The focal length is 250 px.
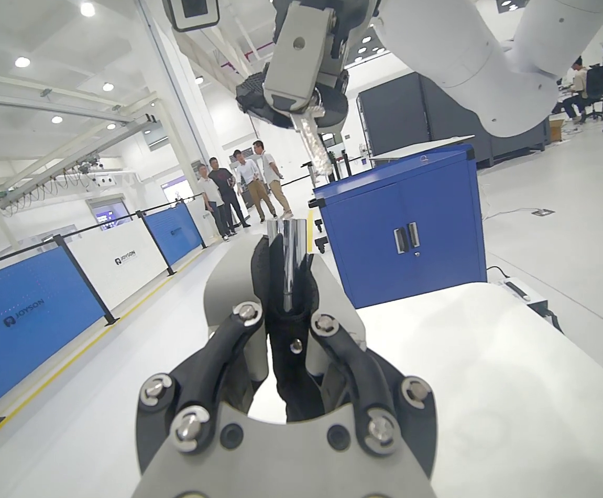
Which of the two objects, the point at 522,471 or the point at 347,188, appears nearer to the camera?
the point at 522,471

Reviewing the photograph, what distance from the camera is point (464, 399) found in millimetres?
322

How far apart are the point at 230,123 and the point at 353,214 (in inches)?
251.67

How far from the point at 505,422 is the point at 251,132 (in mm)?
7086

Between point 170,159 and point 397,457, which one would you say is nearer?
point 397,457

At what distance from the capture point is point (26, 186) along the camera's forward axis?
4145 mm

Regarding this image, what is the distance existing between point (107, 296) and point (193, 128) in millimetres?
3388

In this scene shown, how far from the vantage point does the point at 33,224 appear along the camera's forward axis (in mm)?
3731

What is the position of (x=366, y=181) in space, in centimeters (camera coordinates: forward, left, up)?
(108.3, -27.3, 28.3)

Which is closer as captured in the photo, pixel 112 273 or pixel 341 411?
pixel 341 411

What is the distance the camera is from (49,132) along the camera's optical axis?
414.7cm

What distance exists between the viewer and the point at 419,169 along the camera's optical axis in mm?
1006

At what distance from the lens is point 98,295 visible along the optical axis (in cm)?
286.1

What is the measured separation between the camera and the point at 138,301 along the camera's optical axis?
337.1 centimetres

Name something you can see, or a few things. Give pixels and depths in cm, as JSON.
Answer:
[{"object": "lock", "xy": [287, 250], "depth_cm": 11.8}, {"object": "blue cabinet", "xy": [403, 231], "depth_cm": 108.3}, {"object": "key", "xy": [317, 143], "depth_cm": 11.2}]

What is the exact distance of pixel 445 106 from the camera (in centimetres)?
346.6

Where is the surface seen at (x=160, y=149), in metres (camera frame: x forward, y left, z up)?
(5.588, 3.230, 2.284)

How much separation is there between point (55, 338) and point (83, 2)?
438.9cm
